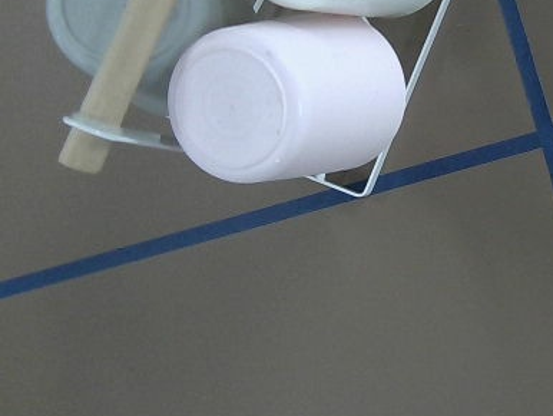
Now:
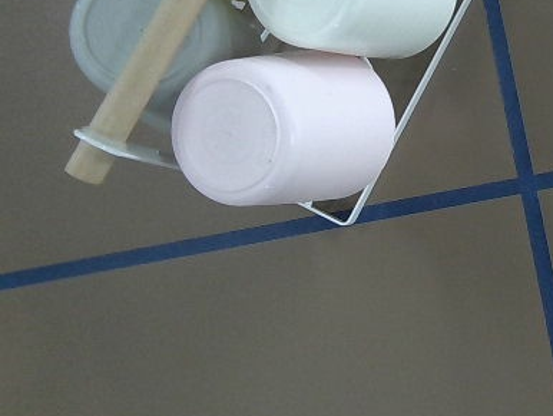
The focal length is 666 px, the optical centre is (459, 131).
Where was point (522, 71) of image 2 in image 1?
[530, 19]
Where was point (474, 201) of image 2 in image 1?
[493, 160]
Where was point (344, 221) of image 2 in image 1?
[360, 192]
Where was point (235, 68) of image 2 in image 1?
[231, 36]
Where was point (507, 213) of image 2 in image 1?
[529, 168]
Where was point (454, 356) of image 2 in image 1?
[488, 321]
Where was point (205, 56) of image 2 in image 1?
[196, 28]
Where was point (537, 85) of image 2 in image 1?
[548, 33]
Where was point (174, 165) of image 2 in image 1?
[175, 147]
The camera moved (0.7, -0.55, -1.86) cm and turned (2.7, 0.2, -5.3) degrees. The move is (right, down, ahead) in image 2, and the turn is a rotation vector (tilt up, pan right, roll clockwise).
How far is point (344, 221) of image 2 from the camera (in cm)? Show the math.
Match in image 1: (360, 192)
Lens distortion: small
With the camera's turn undone = (360, 192) rotated by (-2.7, -0.2, 5.3) degrees = (350, 214)
Disparity in y = 214 - 221 = -7 px, too small to triangulate
Depth by eye ≈ 40.8 cm
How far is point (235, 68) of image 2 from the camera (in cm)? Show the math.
Match in image 1: (231, 36)
Lens distortion: small
With the camera's turn undone = (231, 36) rotated by (-2.7, -0.2, 5.3) degrees = (238, 47)
Disparity in y = 47 - 68 = -21 px
Pixels from centre = 47 - 131 = -84 px
Depth = (focal length · move down - pixels from centre · move ahead) / disparity = (666 · (-0.55) - (-84) · (-1.86)) / (-21) = (-366.3 - 156.24) / (-21) = -522.54 / (-21) = 24.9 cm
